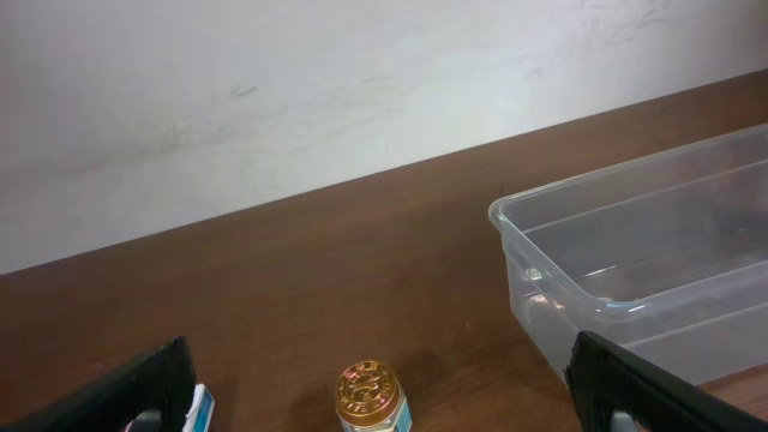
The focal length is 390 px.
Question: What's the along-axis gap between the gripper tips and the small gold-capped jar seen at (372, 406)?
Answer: That'd be 7.7 centimeters.

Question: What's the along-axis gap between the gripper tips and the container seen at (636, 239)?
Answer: That'd be 22.5 centimeters.

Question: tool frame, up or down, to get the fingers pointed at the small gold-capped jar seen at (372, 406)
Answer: It's down in the gripper's frame.

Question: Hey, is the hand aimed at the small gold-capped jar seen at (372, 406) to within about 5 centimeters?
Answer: No.

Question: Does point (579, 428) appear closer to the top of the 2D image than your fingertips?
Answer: No.

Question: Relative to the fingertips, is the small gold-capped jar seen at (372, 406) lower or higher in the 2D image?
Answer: In the 2D image, the small gold-capped jar seen at (372, 406) appears lower than the fingertips.

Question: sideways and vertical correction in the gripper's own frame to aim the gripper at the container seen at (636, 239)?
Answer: You'd move 21.9 centimeters right and 9.4 centimeters down.

